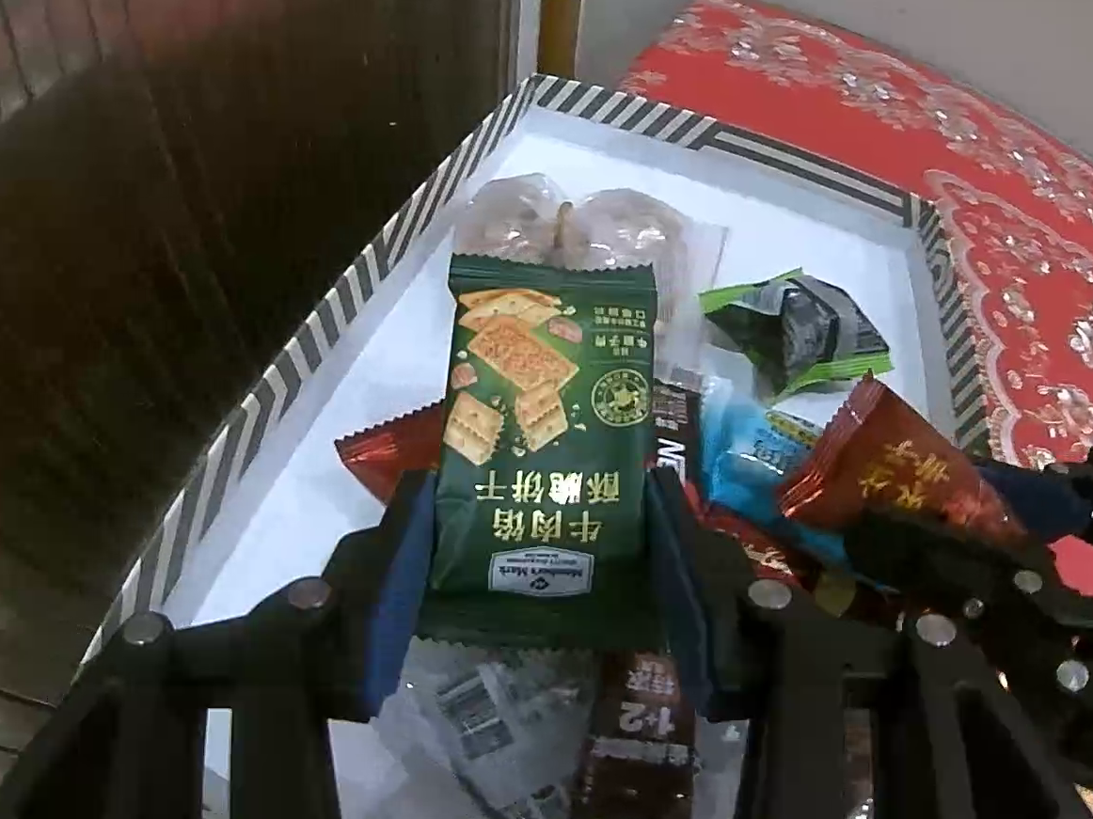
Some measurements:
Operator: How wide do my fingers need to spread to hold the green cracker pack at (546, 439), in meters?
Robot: That'd be about 0.04 meters.
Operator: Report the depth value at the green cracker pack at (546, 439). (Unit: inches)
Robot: Close to 5 inches.
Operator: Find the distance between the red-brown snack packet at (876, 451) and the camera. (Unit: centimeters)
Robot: It's roughly 12 centimeters from the lens.
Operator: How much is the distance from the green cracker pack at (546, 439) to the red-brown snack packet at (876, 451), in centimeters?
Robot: 8 centimeters
